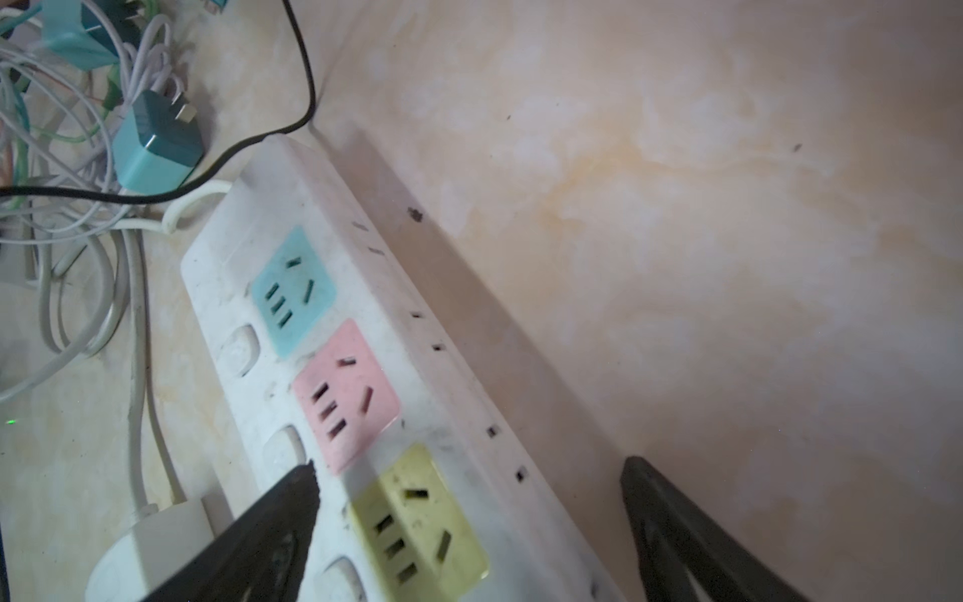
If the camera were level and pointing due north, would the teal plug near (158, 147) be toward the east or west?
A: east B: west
B
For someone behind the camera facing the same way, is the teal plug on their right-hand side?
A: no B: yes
A
